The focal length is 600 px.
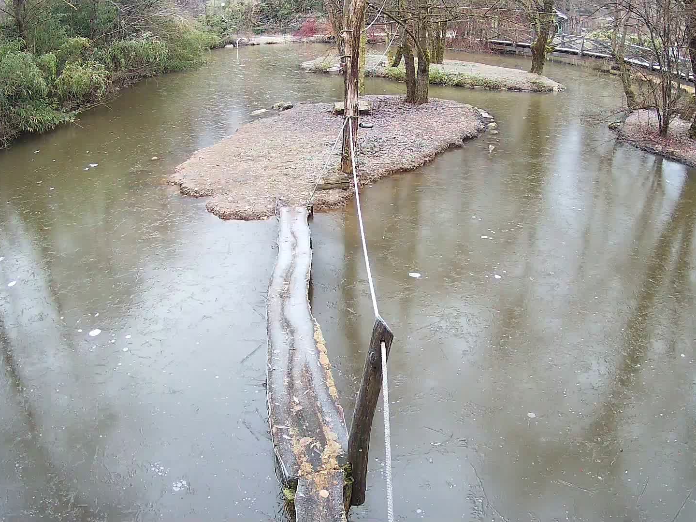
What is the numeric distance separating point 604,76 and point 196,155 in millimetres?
14600

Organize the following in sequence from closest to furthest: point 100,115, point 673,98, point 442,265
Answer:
1. point 442,265
2. point 673,98
3. point 100,115

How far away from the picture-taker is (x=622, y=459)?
4227 mm

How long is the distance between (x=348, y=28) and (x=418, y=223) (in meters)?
3.10

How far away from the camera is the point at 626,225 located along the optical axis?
8.08 meters

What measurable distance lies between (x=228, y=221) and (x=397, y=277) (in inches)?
106

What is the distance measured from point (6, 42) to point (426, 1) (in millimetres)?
10155

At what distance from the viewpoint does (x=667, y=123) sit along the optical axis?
11709mm

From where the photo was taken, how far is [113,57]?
54.7 feet

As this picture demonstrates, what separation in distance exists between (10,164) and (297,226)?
6723mm

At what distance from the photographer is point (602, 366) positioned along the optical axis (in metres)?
5.21

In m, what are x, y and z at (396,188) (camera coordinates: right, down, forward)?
(0.76, -1.13, 9.34)

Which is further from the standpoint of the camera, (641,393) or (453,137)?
(453,137)

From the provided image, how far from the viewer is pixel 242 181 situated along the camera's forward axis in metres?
9.28

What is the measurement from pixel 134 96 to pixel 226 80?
299 centimetres

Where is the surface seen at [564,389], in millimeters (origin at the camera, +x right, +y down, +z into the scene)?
(1819, 1079, 4939)

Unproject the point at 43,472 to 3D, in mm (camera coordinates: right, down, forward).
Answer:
(-2122, 1482, 4281)

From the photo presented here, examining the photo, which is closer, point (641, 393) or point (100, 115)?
point (641, 393)

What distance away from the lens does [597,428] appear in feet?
14.8

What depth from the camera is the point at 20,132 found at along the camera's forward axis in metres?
12.4

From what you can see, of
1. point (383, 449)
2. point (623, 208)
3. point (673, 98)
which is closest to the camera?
point (383, 449)

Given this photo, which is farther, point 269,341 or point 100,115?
point 100,115

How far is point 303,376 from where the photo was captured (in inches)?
182
